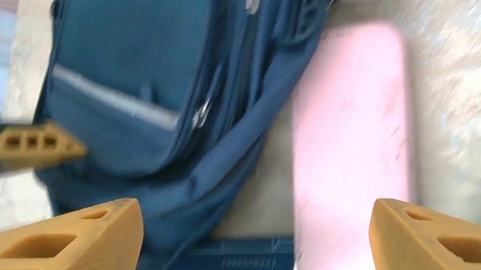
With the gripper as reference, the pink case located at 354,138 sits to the right.
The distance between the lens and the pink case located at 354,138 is 7.5 inches.
